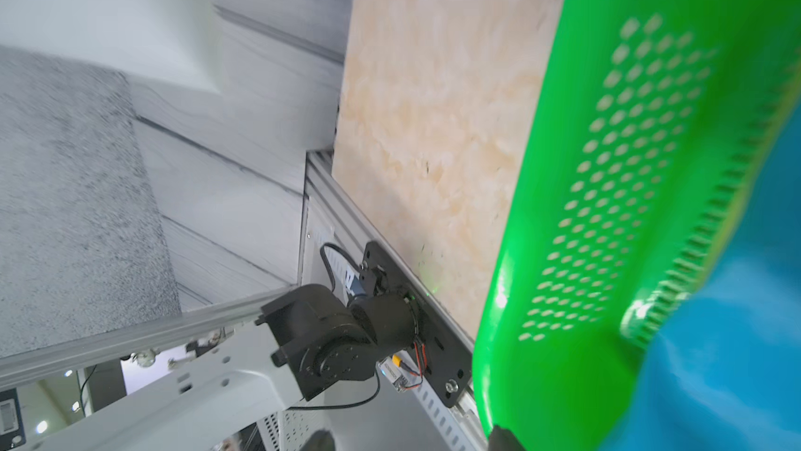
Is the green basket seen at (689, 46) leftward or rightward of the gripper?
Right.
how much further does the gripper need to advance to be level with the green basket
Round it.
0.07 m.
